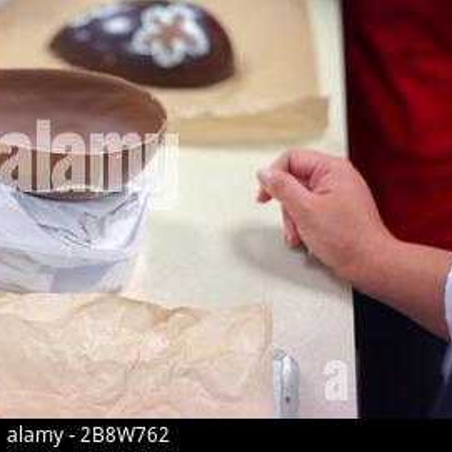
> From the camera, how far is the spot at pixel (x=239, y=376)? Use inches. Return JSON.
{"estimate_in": 36.1}
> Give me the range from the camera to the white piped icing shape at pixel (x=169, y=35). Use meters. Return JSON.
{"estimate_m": 1.264}
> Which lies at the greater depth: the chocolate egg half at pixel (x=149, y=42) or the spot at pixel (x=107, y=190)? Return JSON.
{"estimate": "chocolate egg half at pixel (x=149, y=42)"}
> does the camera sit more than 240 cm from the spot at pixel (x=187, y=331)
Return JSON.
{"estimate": false}
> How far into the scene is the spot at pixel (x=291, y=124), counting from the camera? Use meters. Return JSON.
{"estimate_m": 1.195}
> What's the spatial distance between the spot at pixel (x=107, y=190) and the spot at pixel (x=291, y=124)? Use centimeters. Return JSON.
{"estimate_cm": 24.4}
